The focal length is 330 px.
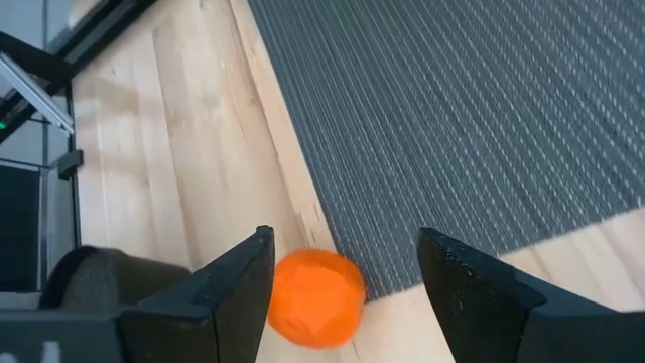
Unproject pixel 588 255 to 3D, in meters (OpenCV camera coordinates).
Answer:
(0.169, 0.045, 0.204)

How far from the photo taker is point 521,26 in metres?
0.247

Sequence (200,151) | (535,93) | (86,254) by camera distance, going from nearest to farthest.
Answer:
(535,93) → (86,254) → (200,151)

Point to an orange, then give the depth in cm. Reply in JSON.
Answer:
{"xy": [314, 296], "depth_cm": 21.3}

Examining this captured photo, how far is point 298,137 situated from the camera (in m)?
0.320

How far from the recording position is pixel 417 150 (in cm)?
26.5

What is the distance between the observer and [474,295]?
0.075m

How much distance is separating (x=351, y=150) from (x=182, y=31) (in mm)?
312

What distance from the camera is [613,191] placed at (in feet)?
0.670

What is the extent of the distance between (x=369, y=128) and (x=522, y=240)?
145mm

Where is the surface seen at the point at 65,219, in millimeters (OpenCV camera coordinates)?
(-380, 53, 483)

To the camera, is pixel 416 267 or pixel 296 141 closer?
pixel 416 267

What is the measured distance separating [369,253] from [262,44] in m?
0.258

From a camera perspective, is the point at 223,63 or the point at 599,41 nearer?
the point at 599,41

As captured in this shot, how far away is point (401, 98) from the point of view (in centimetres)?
28.0

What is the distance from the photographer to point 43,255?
2.098 m

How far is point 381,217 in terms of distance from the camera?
268 millimetres

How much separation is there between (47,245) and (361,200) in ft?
8.665
